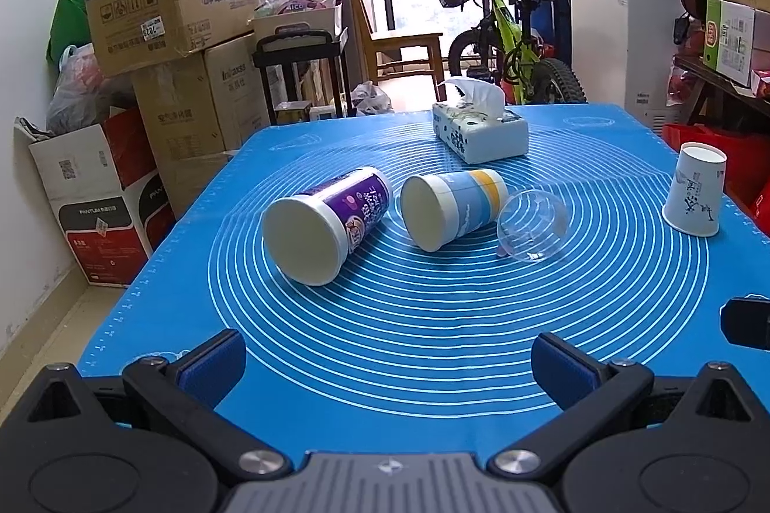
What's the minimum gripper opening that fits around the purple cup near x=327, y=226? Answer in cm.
6.9 centimeters

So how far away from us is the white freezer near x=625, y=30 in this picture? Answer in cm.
127.4 centimeters

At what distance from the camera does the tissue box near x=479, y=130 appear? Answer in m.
0.528 meters

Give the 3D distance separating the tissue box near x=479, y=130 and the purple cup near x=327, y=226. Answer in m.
0.274 meters

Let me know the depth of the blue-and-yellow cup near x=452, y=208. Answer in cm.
36.8 centimeters

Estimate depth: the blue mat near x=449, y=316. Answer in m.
0.327 meters

